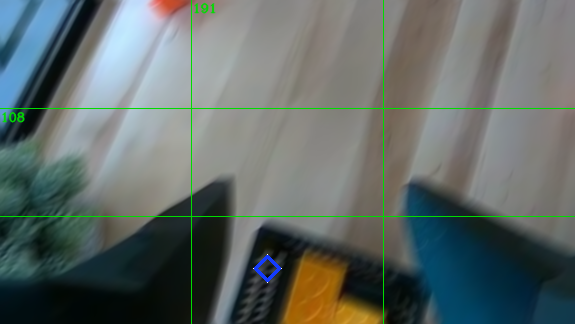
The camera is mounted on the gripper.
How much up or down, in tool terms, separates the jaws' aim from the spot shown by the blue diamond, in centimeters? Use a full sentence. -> Relative to where the jaws point in the wrist view, the spot shown by the blue diamond is 13.3 centimetres down.
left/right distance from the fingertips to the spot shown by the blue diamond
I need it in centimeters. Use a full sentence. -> The lateral move that lines the hand up with the spot shown by the blue diamond is 2.6 centimetres left.
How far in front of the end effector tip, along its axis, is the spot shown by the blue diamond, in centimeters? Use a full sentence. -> Projected onto the approach axis, the distance from the fingertips to the spot shown by the blue diamond comes to 13.7 centimetres.
